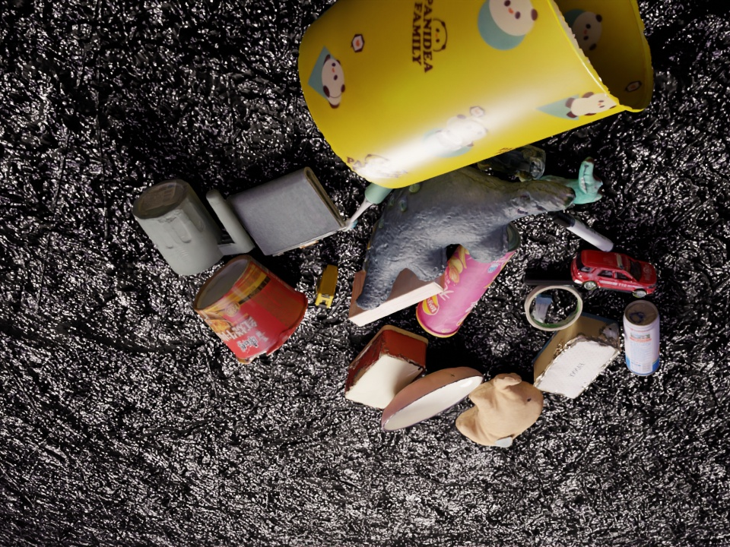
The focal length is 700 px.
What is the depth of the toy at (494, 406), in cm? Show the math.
Endpoints: (527, 382), (470, 439)
Physical size ≈ 14.3 cm
Apparent size = √((527 - 470)² + (439 - 382)²) = 81 px
Depth = focal length × physical size / apparent size = 700 × 14.3 / 81 = 123.6 cm
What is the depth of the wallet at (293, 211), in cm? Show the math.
Endpoints: (245, 230), (329, 198)
Physical size ≈ 12.1 cm
Apparent size = √((329 - 245)² + (230 - 198)²) = 90 px
Depth = focal length × physical size / apparent size = 700 × 12.1 / 90 = 94.1 cm
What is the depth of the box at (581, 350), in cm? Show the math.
Endpoints: (609, 319), (542, 391)
Physical size ≈ 16.0 cm
Apparent size = √((609 - 542)² + (391 - 319)²) = 98 px
Depth = focal length × physical size / apparent size = 700 × 16.0 / 98 = 114.3 cm
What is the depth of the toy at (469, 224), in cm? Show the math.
Endpoints: (364, 277), (575, 193)
Physical size ≈ 28.1 cm
Apparent size = √((575 - 364)² + (277 - 193)²) = 227 px
Depth = focal length × physical size / apparent size = 700 × 28.1 / 227 = 86.7 cm
